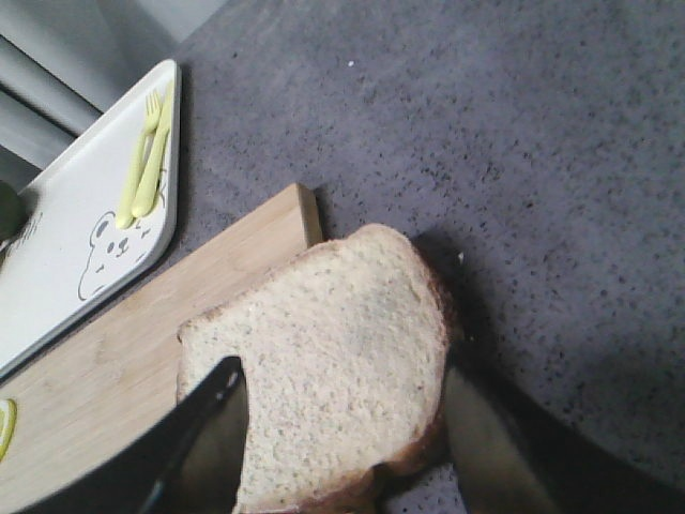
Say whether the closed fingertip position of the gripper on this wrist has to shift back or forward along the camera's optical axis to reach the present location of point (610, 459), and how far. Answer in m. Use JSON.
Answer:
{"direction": "back", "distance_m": 0.046}

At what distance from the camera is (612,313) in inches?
7.13

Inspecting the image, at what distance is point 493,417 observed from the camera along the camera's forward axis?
8.3 cm

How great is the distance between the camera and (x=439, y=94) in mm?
285

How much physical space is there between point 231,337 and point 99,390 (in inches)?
5.28

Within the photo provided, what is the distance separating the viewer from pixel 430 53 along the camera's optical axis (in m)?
0.306

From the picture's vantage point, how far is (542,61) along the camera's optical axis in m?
0.252

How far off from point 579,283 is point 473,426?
0.118 meters

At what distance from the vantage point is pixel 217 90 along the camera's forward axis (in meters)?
0.462

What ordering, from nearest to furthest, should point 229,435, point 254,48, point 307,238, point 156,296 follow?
point 229,435 < point 307,238 < point 156,296 < point 254,48

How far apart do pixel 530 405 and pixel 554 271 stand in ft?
0.412

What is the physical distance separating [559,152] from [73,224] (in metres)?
0.456

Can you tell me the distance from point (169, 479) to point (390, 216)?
207 millimetres

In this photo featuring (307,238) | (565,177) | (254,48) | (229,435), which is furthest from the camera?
(254,48)

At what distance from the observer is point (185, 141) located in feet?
1.489

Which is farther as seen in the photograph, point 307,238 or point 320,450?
point 307,238

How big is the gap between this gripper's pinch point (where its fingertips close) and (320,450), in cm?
8.4

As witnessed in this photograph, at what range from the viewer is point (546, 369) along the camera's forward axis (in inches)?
7.31

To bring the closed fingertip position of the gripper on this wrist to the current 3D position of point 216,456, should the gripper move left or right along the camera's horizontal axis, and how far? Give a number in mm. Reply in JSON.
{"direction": "left", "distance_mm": 23}

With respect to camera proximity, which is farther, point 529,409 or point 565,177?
point 565,177

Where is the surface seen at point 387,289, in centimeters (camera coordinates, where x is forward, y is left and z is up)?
(20.4, -1.9, -1.7)

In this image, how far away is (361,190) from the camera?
0.288m

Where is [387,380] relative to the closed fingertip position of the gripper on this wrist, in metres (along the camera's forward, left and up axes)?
(0.069, -0.014, -0.016)

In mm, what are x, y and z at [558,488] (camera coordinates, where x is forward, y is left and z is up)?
(63, -26, -29)

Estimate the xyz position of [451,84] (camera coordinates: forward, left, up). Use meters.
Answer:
(0.283, -0.060, 0.086)

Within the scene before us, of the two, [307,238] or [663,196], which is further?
[307,238]

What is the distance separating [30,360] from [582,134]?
0.432 metres
